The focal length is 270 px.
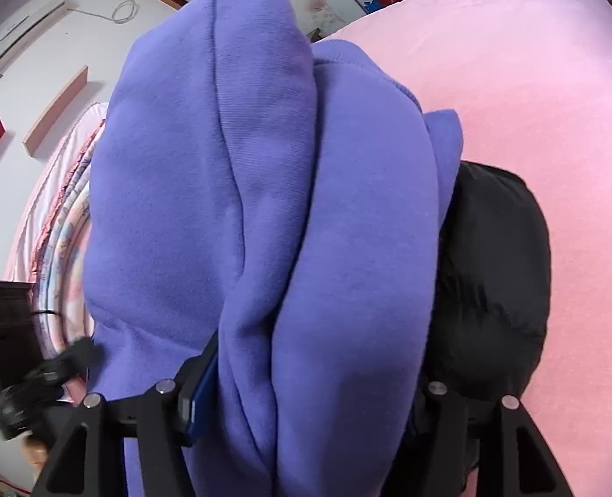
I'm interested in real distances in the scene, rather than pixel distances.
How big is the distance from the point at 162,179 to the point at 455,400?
5.48 inches

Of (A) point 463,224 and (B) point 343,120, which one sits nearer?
(B) point 343,120

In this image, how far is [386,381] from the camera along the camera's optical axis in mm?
60

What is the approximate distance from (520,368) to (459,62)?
0.50 metres

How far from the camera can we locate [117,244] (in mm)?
120

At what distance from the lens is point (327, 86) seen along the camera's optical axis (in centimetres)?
8.0

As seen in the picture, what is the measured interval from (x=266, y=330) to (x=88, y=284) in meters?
0.14

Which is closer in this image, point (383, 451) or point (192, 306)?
point (383, 451)

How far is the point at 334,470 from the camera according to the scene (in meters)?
0.06

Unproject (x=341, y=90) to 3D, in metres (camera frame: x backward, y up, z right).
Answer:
(-0.078, 0.053, 0.012)

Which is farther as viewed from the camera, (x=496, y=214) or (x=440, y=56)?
(x=440, y=56)

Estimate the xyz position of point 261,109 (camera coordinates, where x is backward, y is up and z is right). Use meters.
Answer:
(-0.073, 0.042, -0.013)

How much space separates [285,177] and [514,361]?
0.375 ft

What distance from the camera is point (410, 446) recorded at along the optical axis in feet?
0.20

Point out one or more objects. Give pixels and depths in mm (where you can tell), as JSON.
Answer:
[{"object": "air conditioner", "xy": [16, 36]}, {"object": "purple sweatshirt", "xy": [267, 208], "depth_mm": 76}, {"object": "black garment", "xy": [494, 278], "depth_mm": 98}]

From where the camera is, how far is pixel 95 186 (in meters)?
0.13

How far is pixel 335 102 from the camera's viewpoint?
0.254ft

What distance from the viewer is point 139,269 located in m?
0.11
